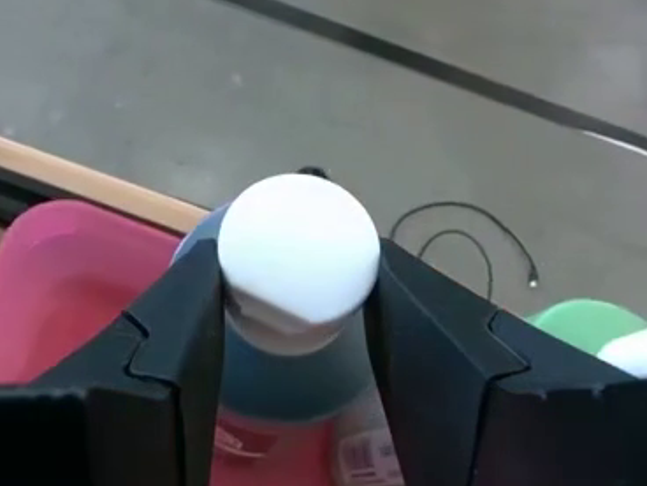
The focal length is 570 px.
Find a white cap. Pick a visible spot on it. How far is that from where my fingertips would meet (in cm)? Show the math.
Where the fingertips would meet: at (305, 268), depth: about 10.9 cm
White cap: at (298, 235), depth: about 9.2 cm
Forward = object depth - fingertip depth = 9.2 - 10.9 = -1.7 cm
Right of the fingertips: about -0.3 cm
Down from the fingertips: about -0.8 cm
Distance = sqrt(forward^2 + right^2 + down^2) = sqrt((-1.7)^2 + (-0.3)^2 + (-0.8)^2) = 1.9 cm
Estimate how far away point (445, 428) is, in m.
0.070
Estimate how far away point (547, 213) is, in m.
1.400
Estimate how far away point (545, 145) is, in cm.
151.5
